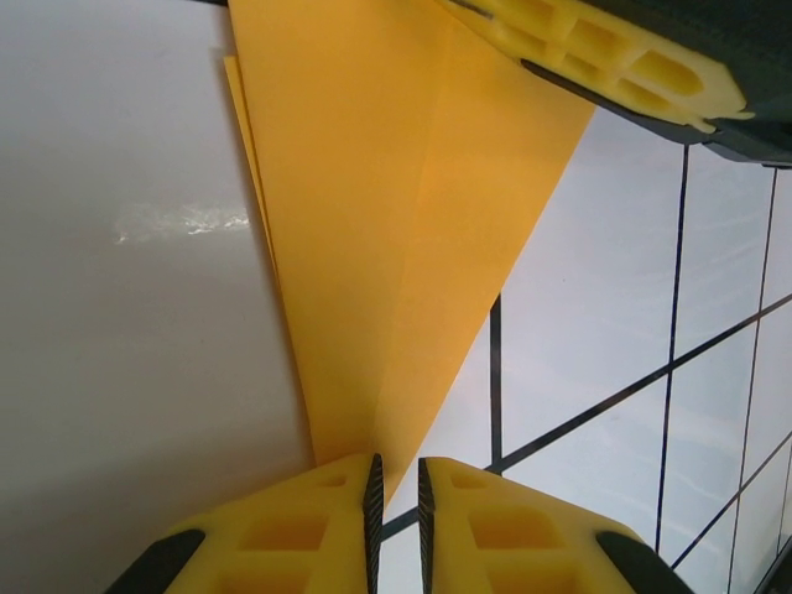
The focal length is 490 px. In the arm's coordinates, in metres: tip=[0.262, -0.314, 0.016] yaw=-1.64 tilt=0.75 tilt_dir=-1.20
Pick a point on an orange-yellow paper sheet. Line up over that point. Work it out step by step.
Orange-yellow paper sheet: at (408, 154)
Going straight down, the gripper lands at: (377, 463)
Error right in the picture ≈ 0.007 m
Error up in the picture ≈ 0.062 m
Picture right, in the arm's axes = (cos(yaw), sin(yaw)) = (cos(-1.64), sin(-1.64)) = (-0.069, -0.998)
Picture up, in the arm's axes = (-sin(yaw), cos(yaw)) = (0.998, -0.069)
Move = error right × picture right + error up × picture up = 0.007 × (-0.069, -0.998) + 0.062 × (0.998, -0.069) = (0.061, -0.011) m
New position = tip + move = (0.262, -0.314) + (0.061, -0.011) = (0.323, -0.325) m
Length of the move = √(0.061² + (-0.011)²) = 0.062 m
Lined up before the move (within 0.02 m)? 0.062 ≥ 0.02, so no
